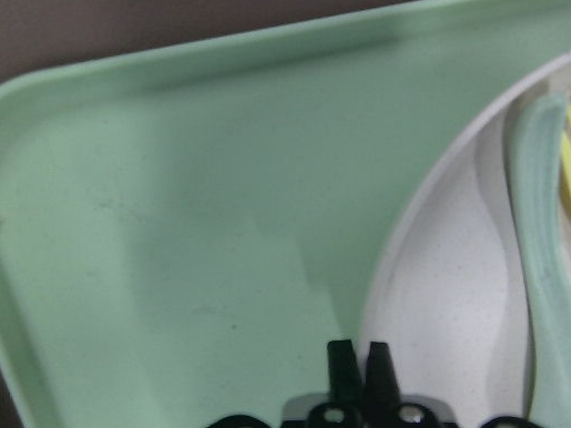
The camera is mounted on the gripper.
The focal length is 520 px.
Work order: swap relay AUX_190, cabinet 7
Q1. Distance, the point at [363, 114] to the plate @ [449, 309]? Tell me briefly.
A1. About 79 millimeters.

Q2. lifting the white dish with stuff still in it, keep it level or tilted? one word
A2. Level

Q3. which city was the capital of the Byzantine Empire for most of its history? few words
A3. Constantinople

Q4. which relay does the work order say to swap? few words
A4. AUX_190

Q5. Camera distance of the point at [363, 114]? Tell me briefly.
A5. The depth is 192 millimeters.

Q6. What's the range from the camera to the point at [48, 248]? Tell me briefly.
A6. Approximately 171 millimeters.

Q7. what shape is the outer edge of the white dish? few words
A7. curved, looks round

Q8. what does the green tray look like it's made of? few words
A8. looks like plastic

